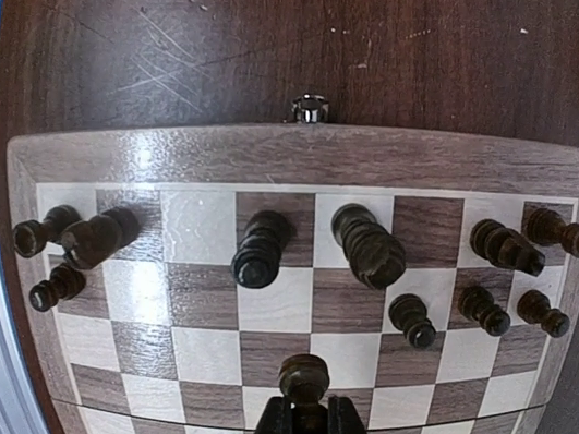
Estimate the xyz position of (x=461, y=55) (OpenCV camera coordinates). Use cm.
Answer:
(8.0, -7.6, 14.9)

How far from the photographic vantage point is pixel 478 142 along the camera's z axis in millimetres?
134

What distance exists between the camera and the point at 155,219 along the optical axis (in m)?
0.14

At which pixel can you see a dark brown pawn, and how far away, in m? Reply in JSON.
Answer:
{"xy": [305, 377], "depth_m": 0.100}

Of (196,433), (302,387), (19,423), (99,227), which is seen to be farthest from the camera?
(19,423)

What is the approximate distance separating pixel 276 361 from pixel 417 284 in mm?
69

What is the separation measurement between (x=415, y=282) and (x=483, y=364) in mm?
62

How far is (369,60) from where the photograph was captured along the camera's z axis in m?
0.15

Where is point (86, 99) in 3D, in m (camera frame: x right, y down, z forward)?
(-0.100, -0.057, 0.157)

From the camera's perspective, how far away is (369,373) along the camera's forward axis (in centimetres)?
15.5

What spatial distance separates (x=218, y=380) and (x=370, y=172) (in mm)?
113

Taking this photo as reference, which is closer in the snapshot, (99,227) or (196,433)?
(99,227)

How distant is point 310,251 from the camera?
144 millimetres

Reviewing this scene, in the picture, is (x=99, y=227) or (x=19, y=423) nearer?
(x=99, y=227)

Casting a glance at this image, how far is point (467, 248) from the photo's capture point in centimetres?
14.3

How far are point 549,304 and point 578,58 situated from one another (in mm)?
134

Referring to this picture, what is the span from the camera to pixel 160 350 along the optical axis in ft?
0.51

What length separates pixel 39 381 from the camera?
192mm
